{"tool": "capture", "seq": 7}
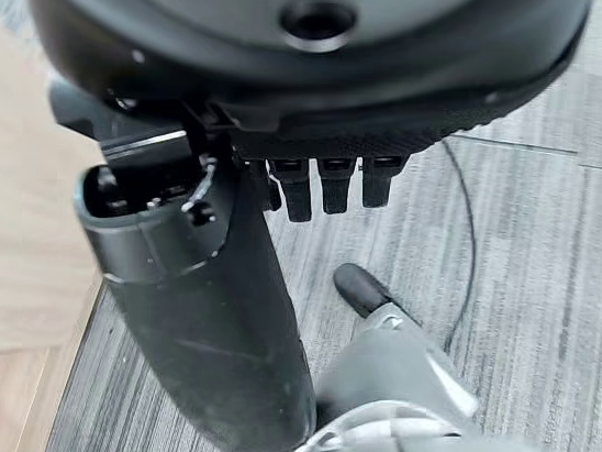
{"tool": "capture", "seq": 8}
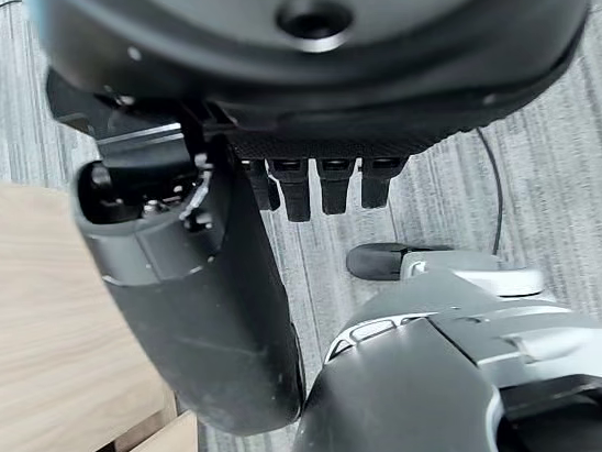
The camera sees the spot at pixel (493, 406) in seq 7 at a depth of fifty-four centimetres.
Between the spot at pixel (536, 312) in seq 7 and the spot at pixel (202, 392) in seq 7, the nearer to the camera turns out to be the spot at pixel (202, 392) in seq 7.
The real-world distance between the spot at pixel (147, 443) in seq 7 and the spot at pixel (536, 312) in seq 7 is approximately seventy-four centimetres.
